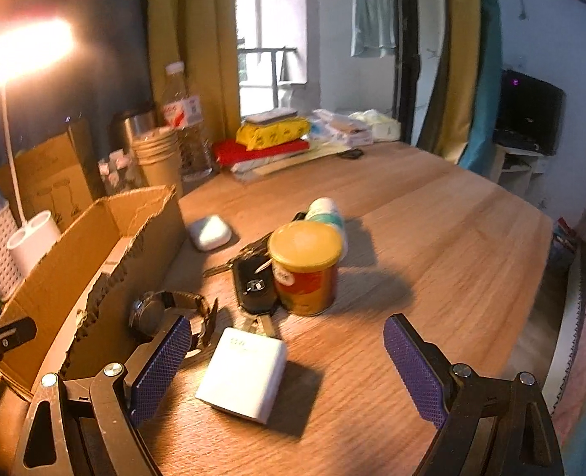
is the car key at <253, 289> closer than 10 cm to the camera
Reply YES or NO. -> NO.
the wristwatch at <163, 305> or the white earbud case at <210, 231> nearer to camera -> wristwatch
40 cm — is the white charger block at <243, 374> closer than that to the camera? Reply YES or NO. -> YES.
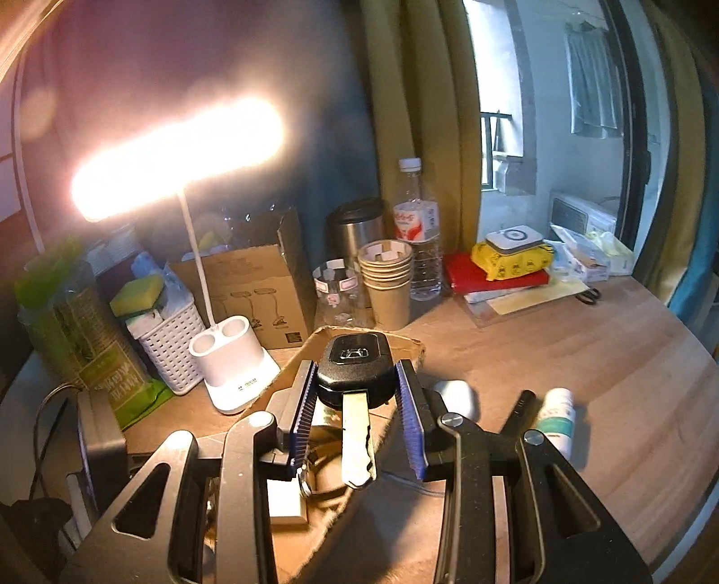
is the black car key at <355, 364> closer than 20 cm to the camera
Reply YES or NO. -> YES.
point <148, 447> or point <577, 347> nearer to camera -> point <148, 447>
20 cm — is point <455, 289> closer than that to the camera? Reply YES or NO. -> NO.
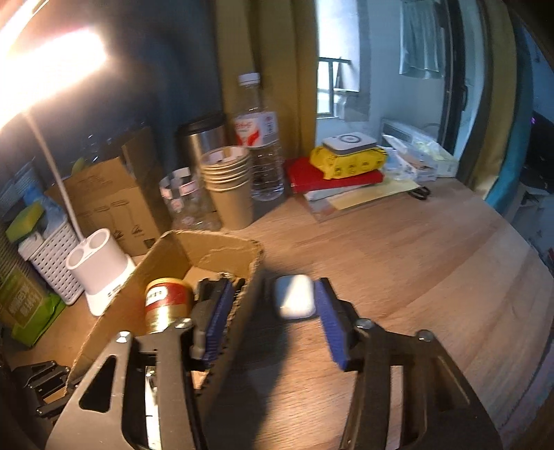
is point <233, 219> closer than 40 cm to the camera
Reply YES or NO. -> YES.
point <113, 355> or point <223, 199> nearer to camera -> point <113, 355>
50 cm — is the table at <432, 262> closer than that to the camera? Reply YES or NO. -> YES.
